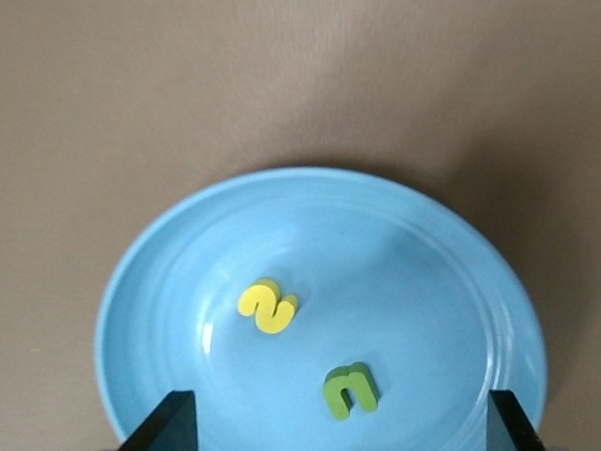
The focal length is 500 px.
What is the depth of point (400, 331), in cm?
22.9
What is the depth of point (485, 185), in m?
0.215
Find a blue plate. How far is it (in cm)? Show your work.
Location: (167, 273)
Opposite edges: (96, 341), (541, 341)
Span in the image = 541 - 96 = 445 px
Actual span ≈ 19.1 cm
Depth = focal length * actual span / span in the image = 500 * 19.1 / 445 = 21.5 cm
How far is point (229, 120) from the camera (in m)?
0.211
